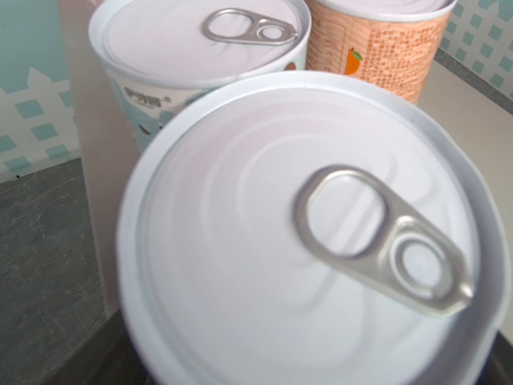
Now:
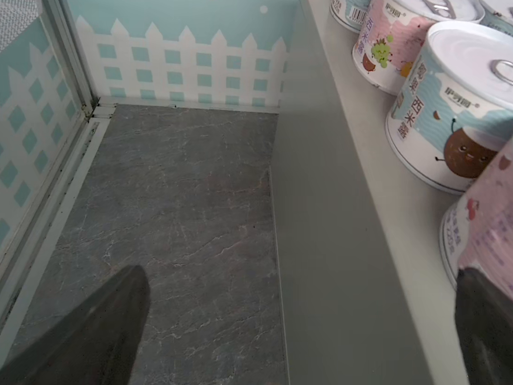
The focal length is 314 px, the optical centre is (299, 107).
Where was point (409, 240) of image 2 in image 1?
hidden
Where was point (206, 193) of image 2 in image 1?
[82, 263]
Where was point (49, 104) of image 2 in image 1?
out of view
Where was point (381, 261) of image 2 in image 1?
hidden
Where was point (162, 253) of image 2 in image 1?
[35, 367]
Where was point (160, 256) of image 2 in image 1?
[31, 372]
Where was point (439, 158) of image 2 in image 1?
hidden
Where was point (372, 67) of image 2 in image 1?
hidden
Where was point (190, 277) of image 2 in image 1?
hidden
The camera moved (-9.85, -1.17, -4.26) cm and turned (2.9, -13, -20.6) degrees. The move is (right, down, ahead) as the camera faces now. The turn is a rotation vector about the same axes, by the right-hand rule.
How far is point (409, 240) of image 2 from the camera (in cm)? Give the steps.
Match in image 1: hidden, so can't triangulate
Depth ≈ 15.3 cm
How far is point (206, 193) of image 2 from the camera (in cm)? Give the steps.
Match in image 1: (82, 263)
Lens distortion: small, but non-square pixels can throw off triangulation
Depth ≈ 53.6 cm
